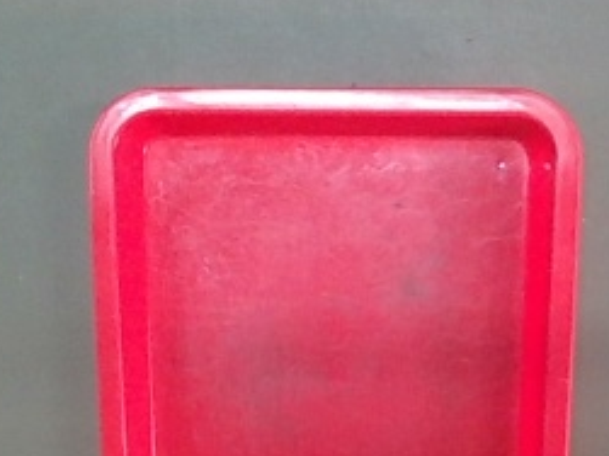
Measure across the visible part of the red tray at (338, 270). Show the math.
Physical size: about 26.3 cm
Opposite edges: (100, 378), (568, 378)
Size in the image = 568 - 100 = 468 px
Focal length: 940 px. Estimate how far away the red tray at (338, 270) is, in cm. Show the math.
Depth = focal length * physical size / size in the image = 940 * 26.3 / 468 = 52.8 cm
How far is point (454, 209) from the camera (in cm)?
53.5
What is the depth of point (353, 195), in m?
0.54
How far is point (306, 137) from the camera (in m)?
0.53
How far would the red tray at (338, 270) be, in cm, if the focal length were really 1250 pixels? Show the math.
Depth = focal length * physical size / size in the image = 1250 * 26.3 / 468 = 70.2 cm
